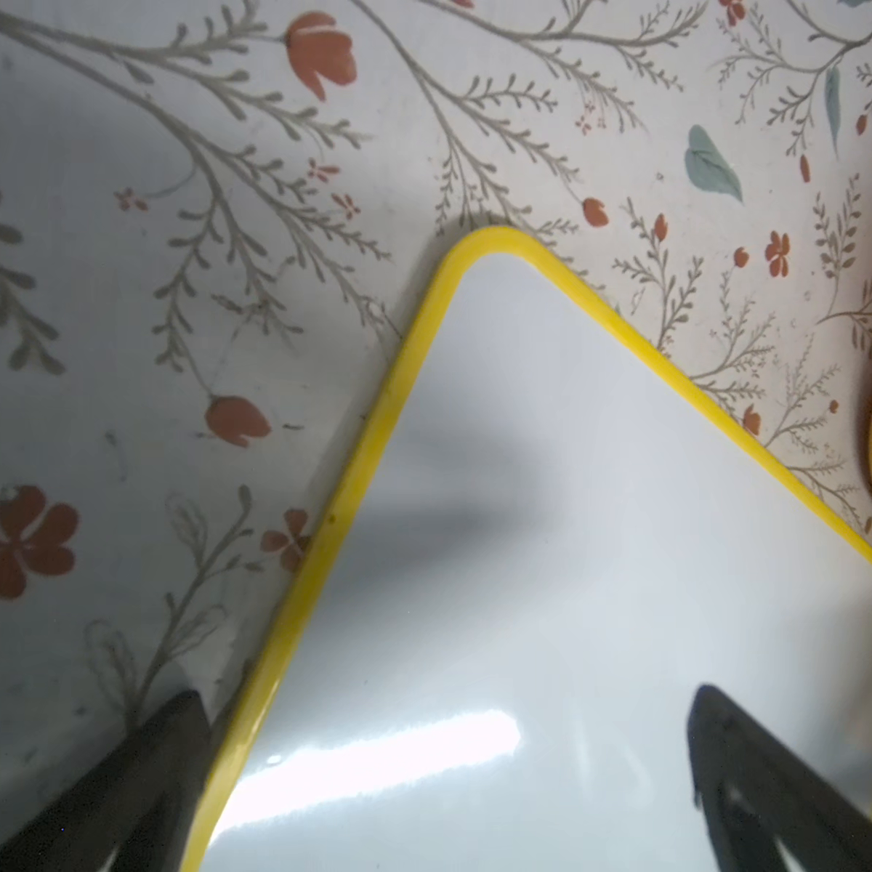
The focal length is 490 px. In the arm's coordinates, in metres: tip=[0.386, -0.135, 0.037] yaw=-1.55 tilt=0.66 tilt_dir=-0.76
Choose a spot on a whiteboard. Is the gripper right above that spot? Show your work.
Whiteboard: at (571, 555)
Where the gripper would land: (397, 663)
Offset right in the picture ≈ 0.053 m
Offset up in the picture ≈ 0.018 m
Picture right, in the arm's axes = (cos(yaw), sin(yaw)) = (cos(-1.55), sin(-1.55)) = (0.021, -1.000)
Picture up, in the arm's axes = (-sin(yaw), cos(yaw)) = (1.000, 0.021)
Move = offset right × picture right + offset up × picture up = 0.053 × (0.021, -1.000) + 0.018 × (1.000, 0.021) = (0.019, -0.053) m
Target = tip + move = (0.386, -0.135) + (0.019, -0.053) = (0.405, -0.188) m
Distance to move = √(0.019² + (-0.053)²) = 0.056 m
Lined up (within 0.02 m)? 0.056 ≥ 0.02, so no
